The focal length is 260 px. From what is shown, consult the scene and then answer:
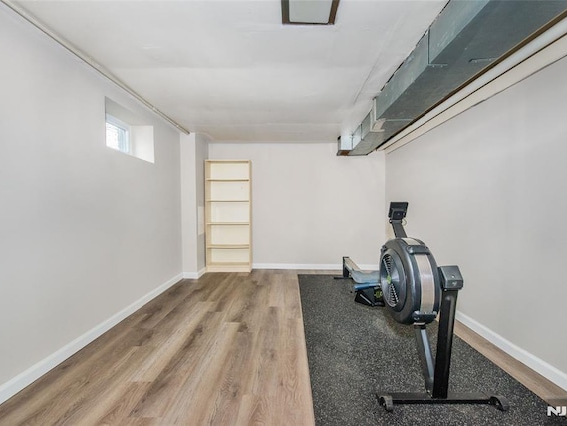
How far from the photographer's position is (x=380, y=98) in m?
2.54

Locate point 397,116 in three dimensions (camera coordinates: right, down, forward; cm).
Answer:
(113, -96, 254)

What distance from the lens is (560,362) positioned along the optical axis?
1.59 m

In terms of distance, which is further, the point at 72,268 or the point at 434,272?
the point at 72,268

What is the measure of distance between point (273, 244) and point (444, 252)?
2773mm

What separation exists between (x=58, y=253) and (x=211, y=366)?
4.54 feet

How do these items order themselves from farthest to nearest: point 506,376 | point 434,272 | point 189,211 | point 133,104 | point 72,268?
1. point 189,211
2. point 133,104
3. point 72,268
4. point 506,376
5. point 434,272

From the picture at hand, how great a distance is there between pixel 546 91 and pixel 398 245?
4.85 feet

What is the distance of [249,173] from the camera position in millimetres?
4436

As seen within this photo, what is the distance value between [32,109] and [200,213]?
8.80 ft

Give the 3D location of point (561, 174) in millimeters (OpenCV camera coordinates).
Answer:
(1769, -247, 1599)

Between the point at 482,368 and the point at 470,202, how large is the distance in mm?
1408

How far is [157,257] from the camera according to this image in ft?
11.0

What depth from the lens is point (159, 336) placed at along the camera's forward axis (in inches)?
91.1

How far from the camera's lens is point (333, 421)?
1.38 metres

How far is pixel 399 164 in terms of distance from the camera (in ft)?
13.4

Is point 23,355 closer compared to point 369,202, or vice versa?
point 23,355

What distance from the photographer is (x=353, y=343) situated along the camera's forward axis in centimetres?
220

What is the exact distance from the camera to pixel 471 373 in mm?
1769

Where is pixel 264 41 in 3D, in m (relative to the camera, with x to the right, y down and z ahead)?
(-0.13, -1.17, 1.76)

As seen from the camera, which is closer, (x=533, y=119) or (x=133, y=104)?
(x=533, y=119)

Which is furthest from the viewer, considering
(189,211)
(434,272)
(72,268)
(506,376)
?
(189,211)

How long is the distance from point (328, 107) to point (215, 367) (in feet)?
8.97
